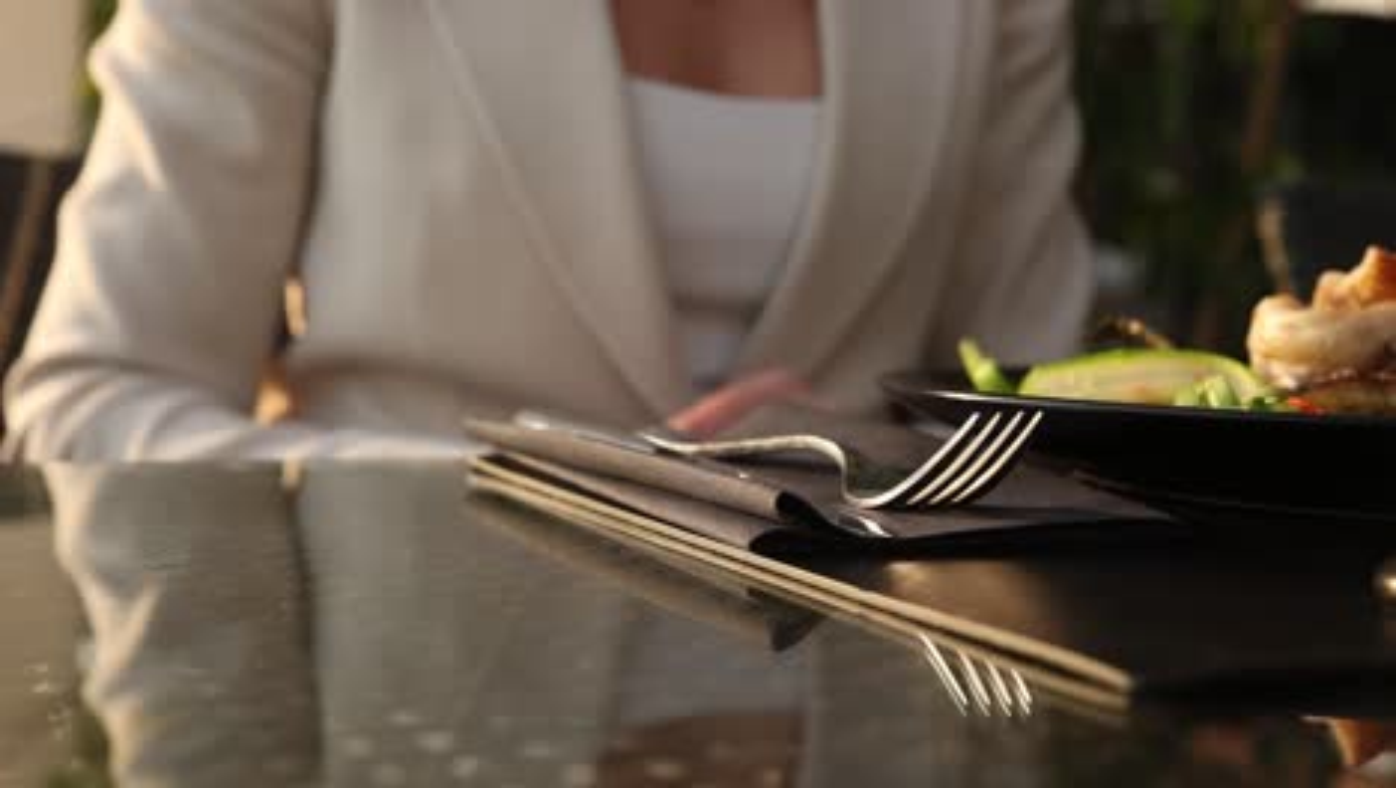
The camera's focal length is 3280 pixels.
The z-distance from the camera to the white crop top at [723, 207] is 1.94 meters.
